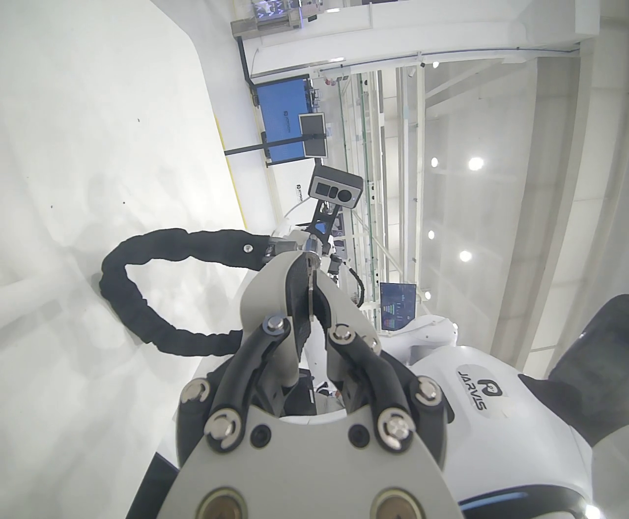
Is the surface at (324, 64) nearer than 200 cm to the camera or not? Answer: Nope.
Depth reading at the key at (310, 304)? Answer: About 12.3 cm from the camera.
How much distance separates the camera from the surface at (540, 152)? Answer: Roughly 289.2 cm.
